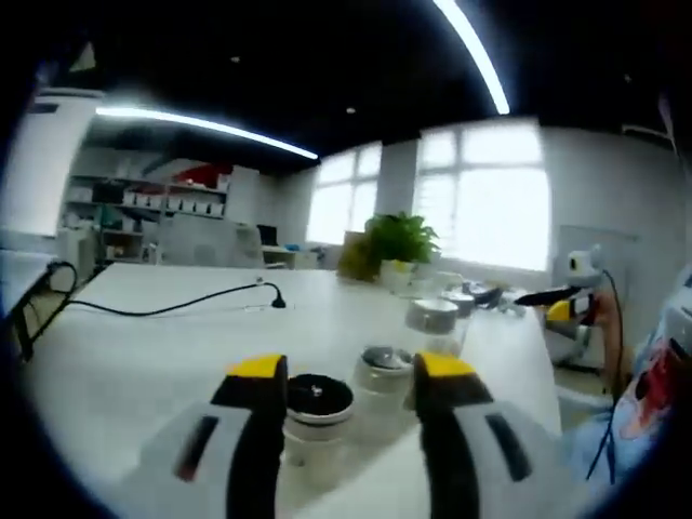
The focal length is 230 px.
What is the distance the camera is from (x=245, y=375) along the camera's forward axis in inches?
3.11

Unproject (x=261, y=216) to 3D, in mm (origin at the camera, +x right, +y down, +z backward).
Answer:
(-2186, -957, -5091)

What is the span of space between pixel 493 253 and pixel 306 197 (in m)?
3.845

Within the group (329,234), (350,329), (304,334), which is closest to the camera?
(304,334)

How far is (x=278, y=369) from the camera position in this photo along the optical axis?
89 mm

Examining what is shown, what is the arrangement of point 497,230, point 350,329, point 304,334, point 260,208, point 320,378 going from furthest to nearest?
point 260,208 → point 497,230 → point 350,329 → point 304,334 → point 320,378

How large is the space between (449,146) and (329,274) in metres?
2.412

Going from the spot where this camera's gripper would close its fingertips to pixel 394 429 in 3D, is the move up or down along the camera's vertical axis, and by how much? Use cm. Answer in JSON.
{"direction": "down", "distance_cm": 12.3}

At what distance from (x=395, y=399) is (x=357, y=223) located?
3.572m

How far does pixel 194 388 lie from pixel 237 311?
0.950 feet

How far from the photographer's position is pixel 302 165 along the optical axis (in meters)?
4.974

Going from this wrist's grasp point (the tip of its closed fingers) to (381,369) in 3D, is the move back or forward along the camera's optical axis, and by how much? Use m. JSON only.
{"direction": "forward", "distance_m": 0.025}

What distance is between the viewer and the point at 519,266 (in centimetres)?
189.3

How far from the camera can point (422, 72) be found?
1.856 metres

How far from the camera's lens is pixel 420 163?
9.281 ft

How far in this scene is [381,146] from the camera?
10.925 feet

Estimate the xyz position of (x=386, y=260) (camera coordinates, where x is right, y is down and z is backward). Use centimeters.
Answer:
(16.5, 1.7, -106.5)

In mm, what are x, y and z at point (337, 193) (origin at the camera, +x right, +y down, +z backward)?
(-254, -1165, -4034)

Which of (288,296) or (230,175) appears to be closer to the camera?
(288,296)

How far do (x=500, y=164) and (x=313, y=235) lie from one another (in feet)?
11.560

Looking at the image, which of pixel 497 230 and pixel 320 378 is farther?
pixel 497 230

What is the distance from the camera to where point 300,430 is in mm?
93

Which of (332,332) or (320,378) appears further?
(332,332)

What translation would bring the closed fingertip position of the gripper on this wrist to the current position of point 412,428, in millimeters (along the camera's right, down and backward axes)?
(64, 124, -50)

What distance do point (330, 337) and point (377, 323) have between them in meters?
0.154

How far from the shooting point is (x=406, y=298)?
848 mm

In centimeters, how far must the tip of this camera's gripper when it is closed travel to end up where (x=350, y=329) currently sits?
35.3
